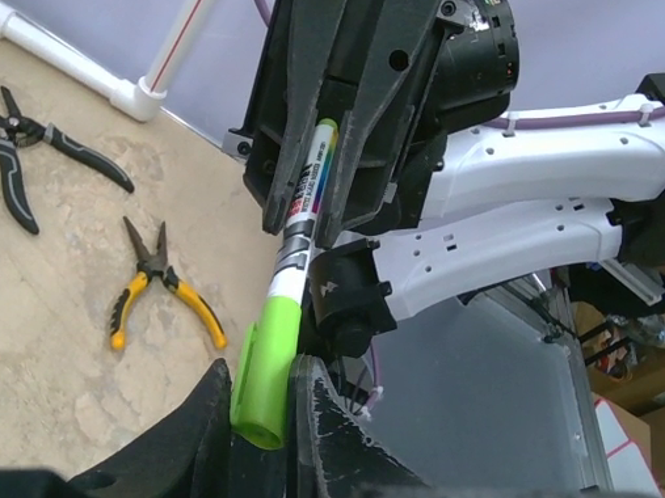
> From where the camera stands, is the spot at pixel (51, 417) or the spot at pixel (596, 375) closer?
the spot at pixel (51, 417)
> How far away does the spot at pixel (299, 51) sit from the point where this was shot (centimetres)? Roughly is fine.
approximately 20 centimeters
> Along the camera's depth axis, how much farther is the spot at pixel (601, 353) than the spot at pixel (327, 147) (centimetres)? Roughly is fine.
approximately 192 centimeters
